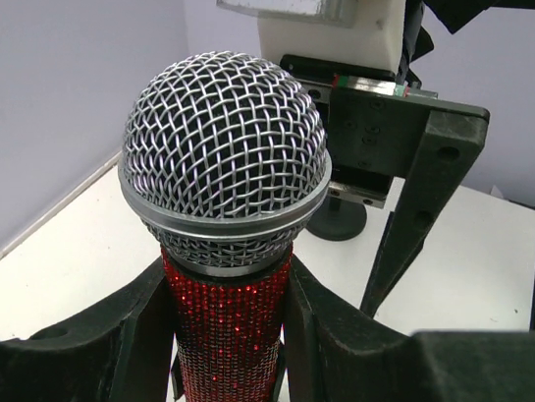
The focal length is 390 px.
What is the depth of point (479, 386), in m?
0.031
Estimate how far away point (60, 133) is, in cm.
61.9
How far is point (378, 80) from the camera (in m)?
0.157
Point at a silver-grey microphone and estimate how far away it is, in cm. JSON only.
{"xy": [224, 166], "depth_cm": 7.7}
